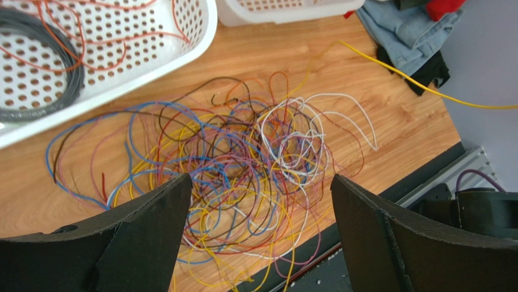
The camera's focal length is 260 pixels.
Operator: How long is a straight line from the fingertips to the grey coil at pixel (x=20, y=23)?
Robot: 32.1 centimetres
